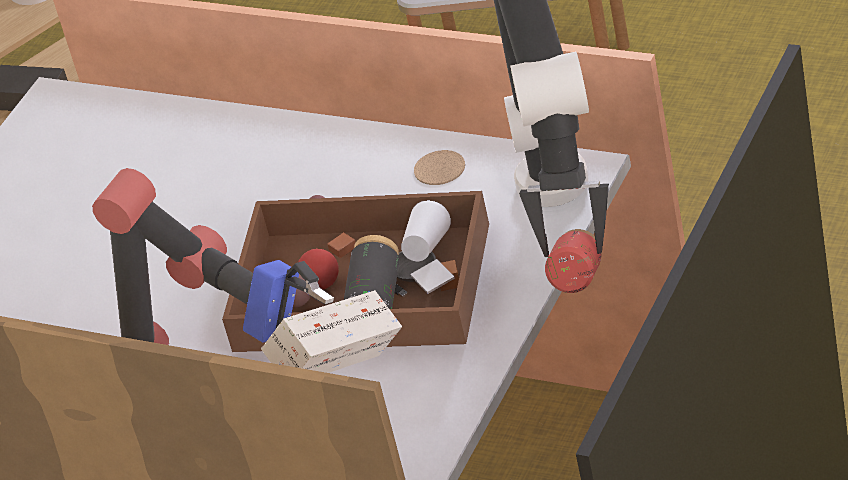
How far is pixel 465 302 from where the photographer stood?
4.695 m

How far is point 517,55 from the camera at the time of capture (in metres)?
4.462

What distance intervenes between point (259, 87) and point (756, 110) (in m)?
1.216

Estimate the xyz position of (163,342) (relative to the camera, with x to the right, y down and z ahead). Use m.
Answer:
(-0.425, 0.167, 4.672)

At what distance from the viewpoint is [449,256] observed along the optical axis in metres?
4.859

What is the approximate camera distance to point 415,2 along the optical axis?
5.929 meters

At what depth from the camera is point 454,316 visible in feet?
15.257

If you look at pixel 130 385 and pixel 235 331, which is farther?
pixel 235 331

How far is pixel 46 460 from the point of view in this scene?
460.7 cm

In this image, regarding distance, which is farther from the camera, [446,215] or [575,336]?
[575,336]

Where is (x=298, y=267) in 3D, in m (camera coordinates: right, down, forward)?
(-0.193, 0.042, 4.411)

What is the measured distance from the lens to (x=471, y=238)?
15.654 feet

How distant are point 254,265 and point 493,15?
74.24 inches

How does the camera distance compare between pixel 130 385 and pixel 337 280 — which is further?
pixel 337 280

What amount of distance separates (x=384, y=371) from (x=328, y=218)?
381 millimetres

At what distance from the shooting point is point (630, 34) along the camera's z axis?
6.484 m

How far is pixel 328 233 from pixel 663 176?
0.638m
